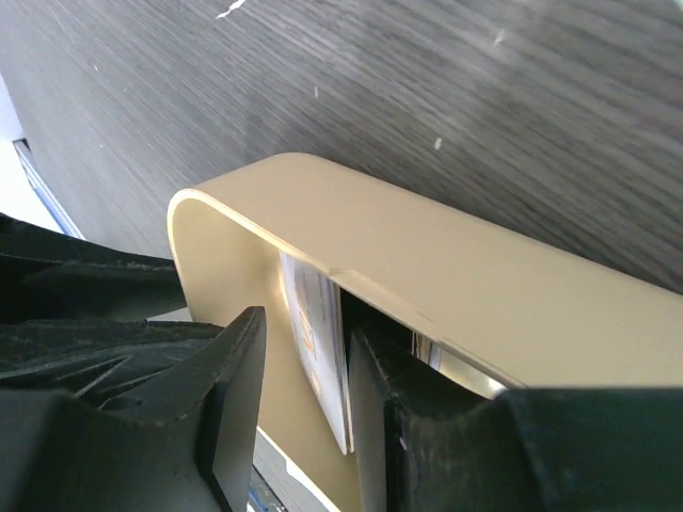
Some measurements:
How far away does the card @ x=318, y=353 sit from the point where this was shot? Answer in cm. 16.2
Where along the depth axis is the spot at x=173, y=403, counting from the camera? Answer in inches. 2.8
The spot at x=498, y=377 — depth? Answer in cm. 7.5
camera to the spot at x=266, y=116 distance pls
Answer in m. 0.157
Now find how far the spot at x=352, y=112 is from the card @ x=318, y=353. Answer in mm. 82
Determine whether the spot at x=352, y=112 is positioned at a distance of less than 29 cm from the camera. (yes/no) Yes
